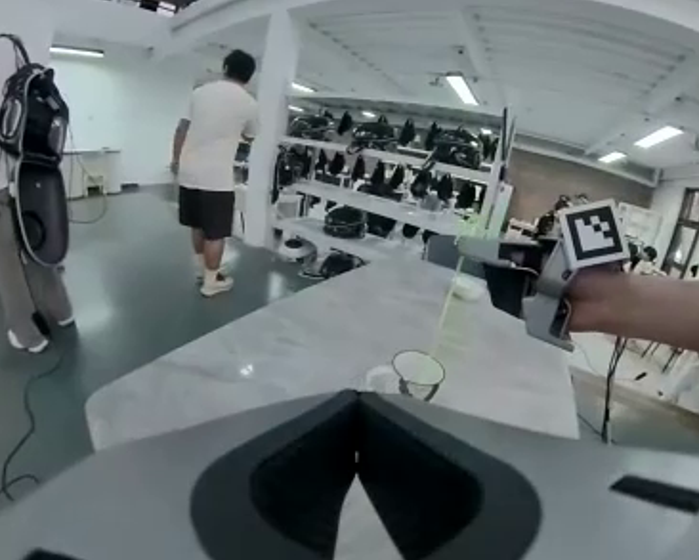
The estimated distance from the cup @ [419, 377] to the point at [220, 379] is 31.0 cm.
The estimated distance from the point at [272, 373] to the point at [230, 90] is 175.7 cm.
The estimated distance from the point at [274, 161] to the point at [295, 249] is 85.5 cm.
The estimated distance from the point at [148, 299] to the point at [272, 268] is 108.7 cm.
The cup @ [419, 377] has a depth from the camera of 37.8 cm.
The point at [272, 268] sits 257.7 cm from the camera.
